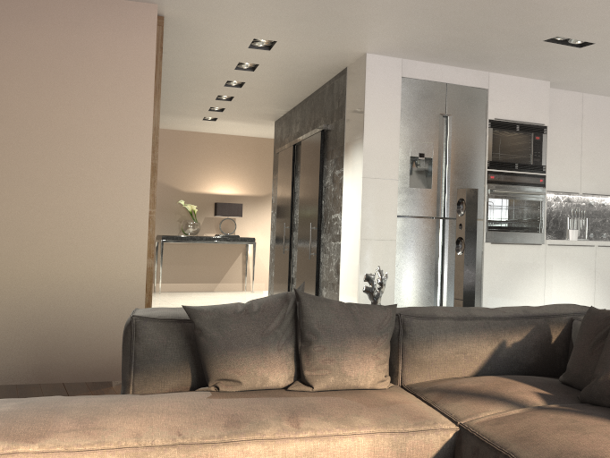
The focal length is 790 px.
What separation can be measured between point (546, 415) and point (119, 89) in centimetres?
385

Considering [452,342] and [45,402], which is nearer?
[45,402]

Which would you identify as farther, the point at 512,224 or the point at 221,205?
the point at 221,205

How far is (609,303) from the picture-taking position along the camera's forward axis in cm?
741

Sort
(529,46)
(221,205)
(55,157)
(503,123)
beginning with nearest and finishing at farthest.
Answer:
(55,157) < (529,46) < (503,123) < (221,205)

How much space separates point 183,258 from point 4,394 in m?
7.75

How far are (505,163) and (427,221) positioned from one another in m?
0.99

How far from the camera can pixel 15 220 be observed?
17.5 ft

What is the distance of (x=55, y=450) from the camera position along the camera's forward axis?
2418 millimetres

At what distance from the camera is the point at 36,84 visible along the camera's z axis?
17.5 feet

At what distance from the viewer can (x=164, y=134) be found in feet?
41.4

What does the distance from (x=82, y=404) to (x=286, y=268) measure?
672cm

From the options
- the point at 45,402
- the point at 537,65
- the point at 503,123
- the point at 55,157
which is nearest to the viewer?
the point at 45,402

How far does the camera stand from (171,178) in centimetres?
1267

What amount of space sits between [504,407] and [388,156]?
4.02 metres

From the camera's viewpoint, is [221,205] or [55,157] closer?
[55,157]

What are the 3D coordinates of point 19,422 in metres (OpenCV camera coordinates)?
(-0.86, 0.59, 2.62)

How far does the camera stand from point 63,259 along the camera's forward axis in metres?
5.39

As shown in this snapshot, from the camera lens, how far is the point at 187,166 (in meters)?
12.8

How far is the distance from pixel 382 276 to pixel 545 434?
6.04ft

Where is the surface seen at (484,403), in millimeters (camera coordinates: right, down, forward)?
(643, 634, 2796)

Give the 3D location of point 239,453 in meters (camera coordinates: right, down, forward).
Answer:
(-0.19, 0.69, 2.50)

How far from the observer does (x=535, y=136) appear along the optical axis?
7.09 metres
